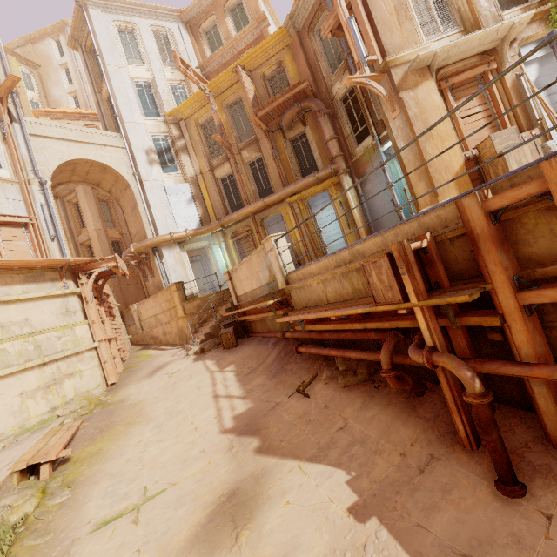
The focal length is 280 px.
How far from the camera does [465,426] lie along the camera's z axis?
328 cm

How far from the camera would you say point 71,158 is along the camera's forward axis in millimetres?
14906

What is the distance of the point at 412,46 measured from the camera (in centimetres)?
798

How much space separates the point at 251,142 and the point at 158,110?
716cm

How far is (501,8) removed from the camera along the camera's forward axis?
27.2ft

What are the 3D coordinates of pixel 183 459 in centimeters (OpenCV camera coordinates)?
(-181, 343, 529)

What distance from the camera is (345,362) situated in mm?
5547

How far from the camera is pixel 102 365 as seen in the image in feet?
34.7

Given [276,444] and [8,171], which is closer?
[276,444]

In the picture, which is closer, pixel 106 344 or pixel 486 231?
pixel 486 231

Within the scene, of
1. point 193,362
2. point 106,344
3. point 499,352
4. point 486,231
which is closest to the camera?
point 486,231

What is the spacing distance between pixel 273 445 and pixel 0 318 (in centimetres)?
932

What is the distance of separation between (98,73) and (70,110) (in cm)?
1375

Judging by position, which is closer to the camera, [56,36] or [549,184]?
[549,184]

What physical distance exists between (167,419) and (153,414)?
0.69m

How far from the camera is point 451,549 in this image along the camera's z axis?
2.54 m

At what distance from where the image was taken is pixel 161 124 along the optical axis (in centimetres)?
1828

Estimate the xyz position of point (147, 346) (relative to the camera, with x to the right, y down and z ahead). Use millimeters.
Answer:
(-8025, 4186, 17062)

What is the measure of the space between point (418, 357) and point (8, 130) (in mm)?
17659

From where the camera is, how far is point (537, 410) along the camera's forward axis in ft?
9.71

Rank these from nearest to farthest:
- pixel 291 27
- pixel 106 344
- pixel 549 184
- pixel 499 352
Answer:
pixel 549 184, pixel 499 352, pixel 106 344, pixel 291 27

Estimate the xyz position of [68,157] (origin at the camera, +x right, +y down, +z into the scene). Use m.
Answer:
(-11.20, -6.47, 14.84)

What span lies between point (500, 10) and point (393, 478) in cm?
1217
